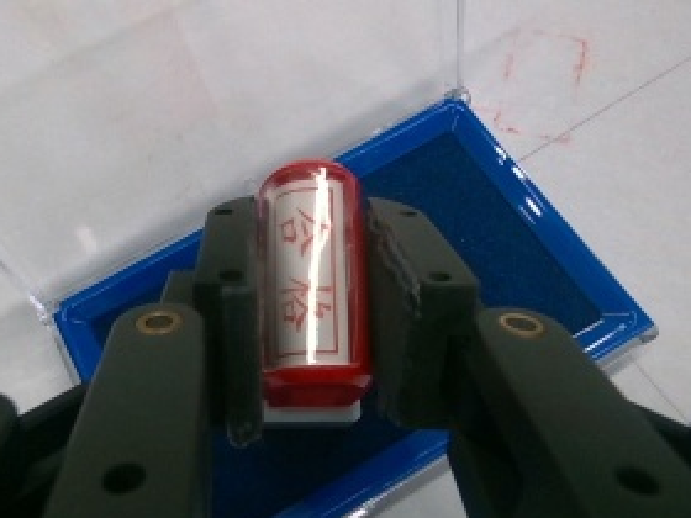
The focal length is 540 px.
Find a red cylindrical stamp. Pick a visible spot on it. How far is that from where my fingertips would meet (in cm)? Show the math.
Where the fingertips would meet: pixel (297, 272), depth ~ 10.8 cm
Red cylindrical stamp: pixel (307, 198), depth ~ 10.9 cm
Forward = object depth - fingertip depth = 10.9 - 10.8 = 0.1 cm
Right of the fingertips ~ 0.2 cm
Down from the fingertips ~ -1.5 cm
Straight-line distance = sqrt(forward**2 + right**2 + down**2) = sqrt(0.1**2 + 0.2**2 + (-1.5)**2) = 1.5 cm
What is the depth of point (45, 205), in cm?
17.4
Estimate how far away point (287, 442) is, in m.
0.130
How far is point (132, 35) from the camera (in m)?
0.196
